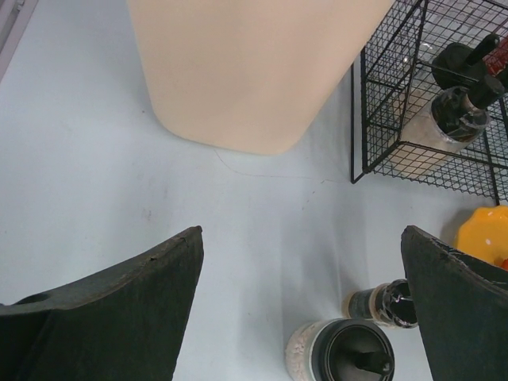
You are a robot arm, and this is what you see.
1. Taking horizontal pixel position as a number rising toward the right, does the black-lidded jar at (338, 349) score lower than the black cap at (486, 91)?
Yes
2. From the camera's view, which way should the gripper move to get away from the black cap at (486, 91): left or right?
Left
